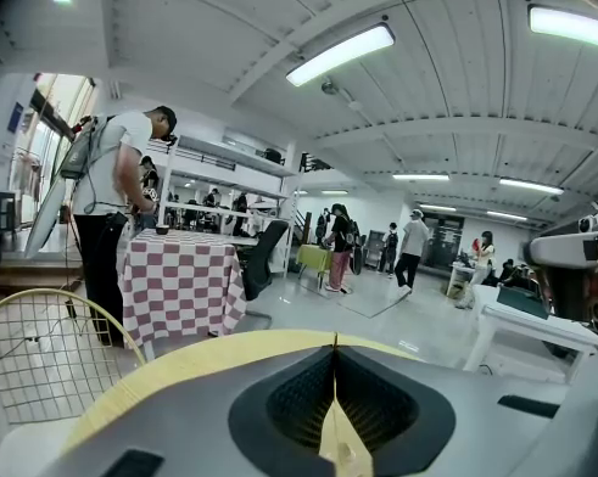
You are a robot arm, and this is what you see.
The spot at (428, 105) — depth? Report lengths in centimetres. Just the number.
188
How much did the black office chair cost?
The photo can't show what the chair cost, so I can't tell.
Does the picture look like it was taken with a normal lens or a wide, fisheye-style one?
A wide, fisheye-style lens
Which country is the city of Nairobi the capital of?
Nairobi is the capital of Kenya.
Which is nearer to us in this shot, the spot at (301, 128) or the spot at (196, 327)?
spot at (196, 327)
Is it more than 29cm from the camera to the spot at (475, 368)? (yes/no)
yes
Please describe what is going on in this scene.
Several people are standing around a large white indoor space with a metal ceiling and long ceiling lights. A person in a white T-shirt and dark cap stands on the left beside a table with a checked cloth, and others are gathered near tables further back. A dark gripper with a pointed yellowish piece between its jaws is at the bottom of the view.
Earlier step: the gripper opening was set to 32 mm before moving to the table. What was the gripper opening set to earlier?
32 mm
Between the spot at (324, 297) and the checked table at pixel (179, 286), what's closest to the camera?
checked table at pixel (179, 286)
